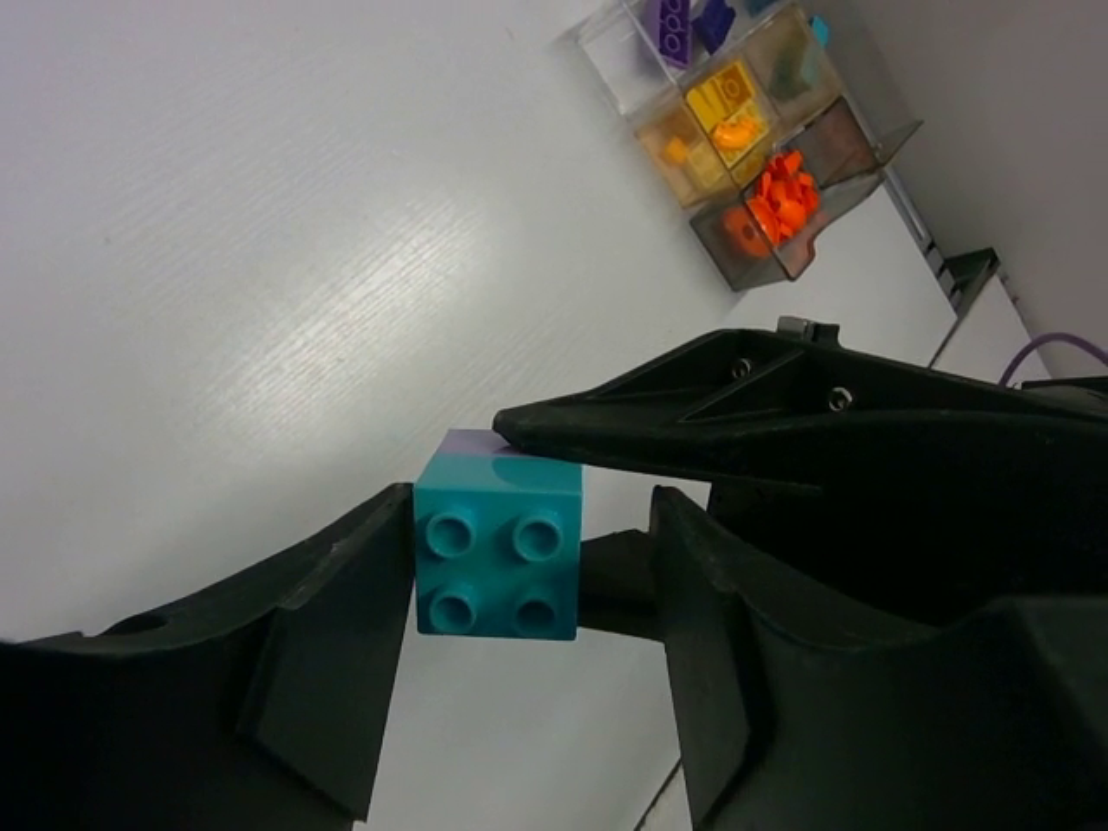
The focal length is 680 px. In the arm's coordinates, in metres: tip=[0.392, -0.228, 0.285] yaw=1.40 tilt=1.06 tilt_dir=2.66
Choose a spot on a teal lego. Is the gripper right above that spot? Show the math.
Teal lego: pixel (497, 509)
Going straight down, the gripper lands at: (532, 499)
Error right in the picture ≈ -0.015 m
Error up in the picture ≈ -0.002 m
Picture right, in the arm's axes = (cos(yaw), sin(yaw)) = (cos(1.40), sin(1.40)) = (0.170, 0.985)
Picture up, in the arm's axes = (-sin(yaw), cos(yaw)) = (-0.985, 0.170)
Move = error right · picture right + error up · picture up = -0.015 · (0.170, 0.985) + (-0.002) · (-0.985, 0.170) = (-0.001, -0.015) m
Goal = tip + move = (0.392, -0.228) + (-0.001, -0.015) = (0.391, -0.243) m
Distance to move = √((-0.001)² + (-0.015)²) = 0.015 m
Lined up (within 0.02 m)? 0.015 < 0.02, so yes
